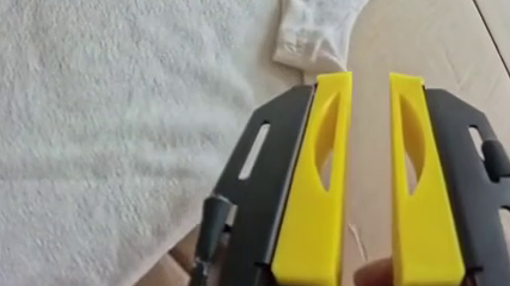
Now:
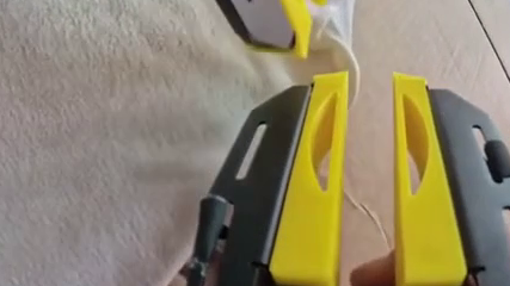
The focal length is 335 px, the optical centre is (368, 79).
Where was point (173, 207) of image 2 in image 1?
[170, 197]
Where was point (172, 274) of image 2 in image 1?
[163, 251]
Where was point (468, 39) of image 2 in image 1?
[480, 65]
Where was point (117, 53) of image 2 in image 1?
[136, 71]
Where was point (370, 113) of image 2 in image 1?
[361, 134]
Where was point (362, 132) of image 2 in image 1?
[350, 151]
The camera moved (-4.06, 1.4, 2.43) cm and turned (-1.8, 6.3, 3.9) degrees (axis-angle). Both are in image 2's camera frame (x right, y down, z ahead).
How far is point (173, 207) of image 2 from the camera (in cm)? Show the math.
Match in image 1: (170, 197)
Lens distortion: too large to triangulate
Depth ≈ 14.6 cm
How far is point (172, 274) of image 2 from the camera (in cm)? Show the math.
Match in image 1: (163, 251)
Lens distortion: too large to triangulate
Depth ≈ 13.3 cm
